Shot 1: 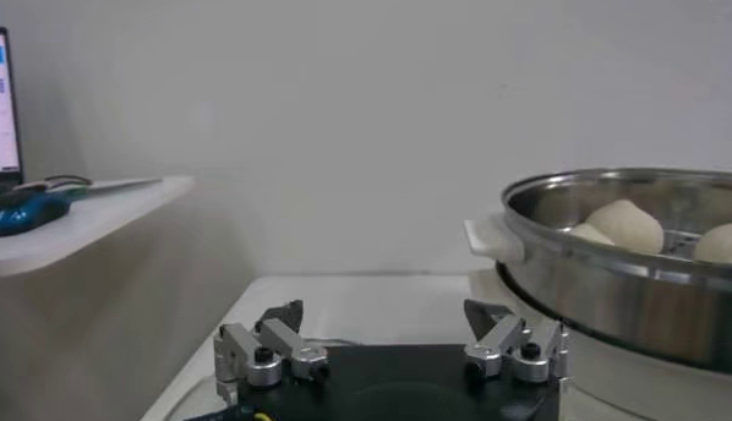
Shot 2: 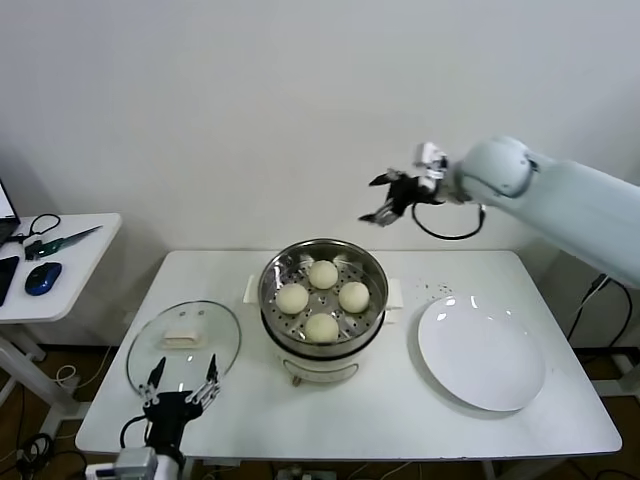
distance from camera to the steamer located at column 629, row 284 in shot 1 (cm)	26.4
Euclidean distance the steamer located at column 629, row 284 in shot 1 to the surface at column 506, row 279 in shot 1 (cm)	12.0
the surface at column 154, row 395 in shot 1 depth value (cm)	87.6
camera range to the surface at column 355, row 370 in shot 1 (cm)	15.7
